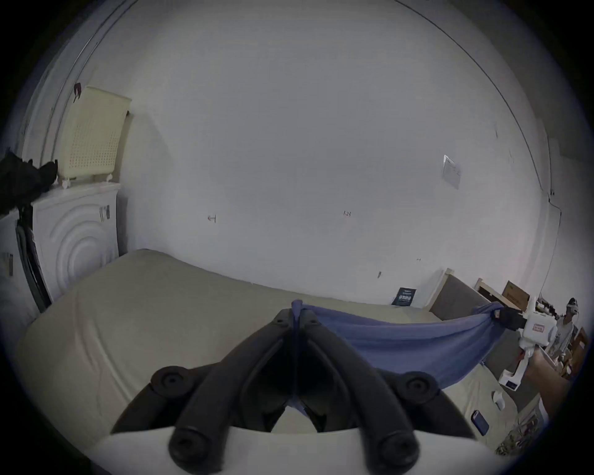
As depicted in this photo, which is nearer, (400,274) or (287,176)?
(287,176)

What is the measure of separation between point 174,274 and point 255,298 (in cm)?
40.9

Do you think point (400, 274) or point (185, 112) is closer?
point (185, 112)

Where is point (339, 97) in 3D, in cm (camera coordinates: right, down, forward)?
(21.2, -70.4, 67.7)

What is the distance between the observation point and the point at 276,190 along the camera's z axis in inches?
31.46

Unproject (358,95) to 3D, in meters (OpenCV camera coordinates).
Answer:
(0.317, -0.742, 0.674)

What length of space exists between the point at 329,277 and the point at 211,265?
654mm

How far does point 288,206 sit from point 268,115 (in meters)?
0.457

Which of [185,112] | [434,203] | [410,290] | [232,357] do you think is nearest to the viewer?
[232,357]

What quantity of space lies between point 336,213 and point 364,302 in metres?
0.611

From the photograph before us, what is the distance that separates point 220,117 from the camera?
2.187 feet

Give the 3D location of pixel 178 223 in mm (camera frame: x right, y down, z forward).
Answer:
(-632, -81, 800)

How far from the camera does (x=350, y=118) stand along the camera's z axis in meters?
0.715

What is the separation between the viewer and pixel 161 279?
0.615 meters

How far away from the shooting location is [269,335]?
0.080 meters

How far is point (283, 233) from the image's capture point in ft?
2.824

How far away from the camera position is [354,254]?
0.924m

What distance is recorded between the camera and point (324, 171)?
0.789 m

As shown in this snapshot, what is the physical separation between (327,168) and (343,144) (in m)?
0.148

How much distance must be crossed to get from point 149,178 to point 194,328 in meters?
0.830

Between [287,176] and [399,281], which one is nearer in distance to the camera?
[287,176]

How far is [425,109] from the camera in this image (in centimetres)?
69.4

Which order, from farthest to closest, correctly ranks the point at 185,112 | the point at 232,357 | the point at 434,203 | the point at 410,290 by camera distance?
the point at 410,290 → the point at 434,203 → the point at 185,112 → the point at 232,357
